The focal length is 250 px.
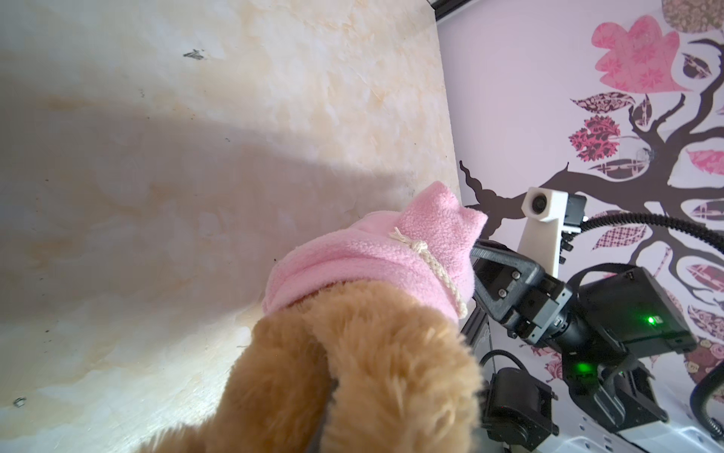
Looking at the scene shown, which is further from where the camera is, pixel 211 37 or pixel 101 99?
pixel 211 37

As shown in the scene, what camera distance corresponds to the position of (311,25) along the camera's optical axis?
28.6 centimetres

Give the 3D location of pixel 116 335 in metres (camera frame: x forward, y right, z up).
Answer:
(0.142, -0.140, -0.063)

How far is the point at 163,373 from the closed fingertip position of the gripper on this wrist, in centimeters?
14.5

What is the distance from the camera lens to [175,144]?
6.80 inches

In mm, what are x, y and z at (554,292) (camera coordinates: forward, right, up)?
(233, 174, -67)

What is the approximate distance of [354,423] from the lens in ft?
0.20

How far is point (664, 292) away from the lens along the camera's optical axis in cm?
24.2

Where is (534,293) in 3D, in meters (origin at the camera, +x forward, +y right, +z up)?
(0.241, 0.161, -0.070)

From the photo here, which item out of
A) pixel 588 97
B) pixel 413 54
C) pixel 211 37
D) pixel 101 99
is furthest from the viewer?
pixel 588 97

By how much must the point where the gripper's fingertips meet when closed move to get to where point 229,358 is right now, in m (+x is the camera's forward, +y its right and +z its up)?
(0.091, -0.099, -0.047)

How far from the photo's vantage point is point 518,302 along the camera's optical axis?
245 millimetres

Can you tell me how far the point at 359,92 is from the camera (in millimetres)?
347

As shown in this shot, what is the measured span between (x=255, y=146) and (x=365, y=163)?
0.506 ft

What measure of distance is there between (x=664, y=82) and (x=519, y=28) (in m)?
0.29

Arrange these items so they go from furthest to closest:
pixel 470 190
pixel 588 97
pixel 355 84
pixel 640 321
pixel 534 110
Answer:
1. pixel 470 190
2. pixel 534 110
3. pixel 588 97
4. pixel 355 84
5. pixel 640 321

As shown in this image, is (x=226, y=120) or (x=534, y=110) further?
(x=534, y=110)

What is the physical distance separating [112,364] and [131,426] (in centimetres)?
3.5

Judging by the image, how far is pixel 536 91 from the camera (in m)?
0.58

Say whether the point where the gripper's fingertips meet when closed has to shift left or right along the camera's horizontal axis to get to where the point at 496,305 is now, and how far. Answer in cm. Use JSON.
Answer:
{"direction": "right", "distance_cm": 12.7}

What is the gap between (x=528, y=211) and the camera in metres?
0.28

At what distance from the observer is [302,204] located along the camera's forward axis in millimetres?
252

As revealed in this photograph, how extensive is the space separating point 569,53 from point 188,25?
2.291 ft

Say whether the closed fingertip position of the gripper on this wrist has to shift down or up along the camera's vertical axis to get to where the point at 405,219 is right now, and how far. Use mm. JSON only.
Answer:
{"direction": "up", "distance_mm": 49}

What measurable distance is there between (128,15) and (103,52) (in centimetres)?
3.0

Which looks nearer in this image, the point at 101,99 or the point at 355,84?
the point at 101,99

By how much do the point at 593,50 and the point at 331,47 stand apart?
0.57m
